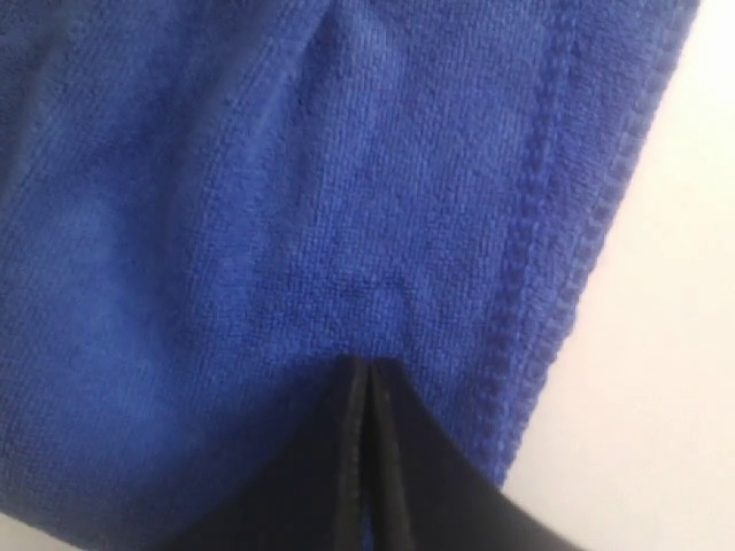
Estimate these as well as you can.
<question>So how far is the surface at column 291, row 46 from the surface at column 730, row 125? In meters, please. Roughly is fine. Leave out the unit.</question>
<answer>0.09</answer>
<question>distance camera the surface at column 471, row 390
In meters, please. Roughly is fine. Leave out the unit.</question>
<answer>0.11</answer>
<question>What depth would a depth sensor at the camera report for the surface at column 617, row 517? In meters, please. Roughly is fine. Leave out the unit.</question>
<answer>0.12</answer>
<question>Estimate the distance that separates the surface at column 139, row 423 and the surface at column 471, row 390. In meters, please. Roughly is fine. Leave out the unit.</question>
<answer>0.07</answer>
